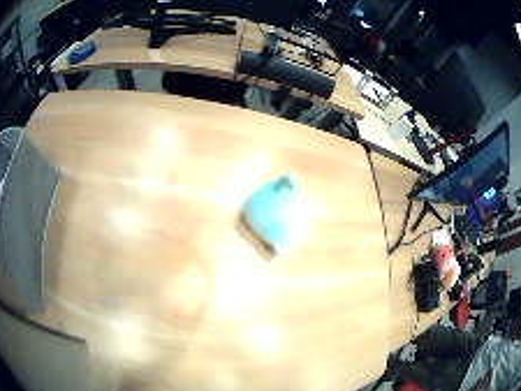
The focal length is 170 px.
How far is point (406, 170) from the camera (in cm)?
70.2
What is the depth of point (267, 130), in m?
0.455
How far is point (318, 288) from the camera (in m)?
0.317
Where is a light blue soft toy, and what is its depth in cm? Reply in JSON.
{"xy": [272, 209], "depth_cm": 27.0}
